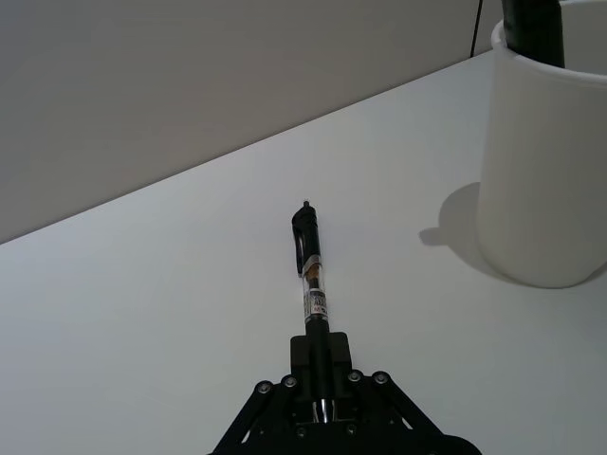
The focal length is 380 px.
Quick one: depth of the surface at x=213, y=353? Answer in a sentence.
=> I'd say 194 millimeters.
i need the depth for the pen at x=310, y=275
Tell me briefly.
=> 202 millimeters.
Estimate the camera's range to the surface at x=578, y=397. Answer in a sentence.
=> It's roughly 153 millimeters from the lens.
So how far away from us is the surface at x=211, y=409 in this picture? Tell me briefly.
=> About 172 millimeters from the camera.
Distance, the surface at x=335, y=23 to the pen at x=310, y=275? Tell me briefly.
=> roughly 234 millimeters
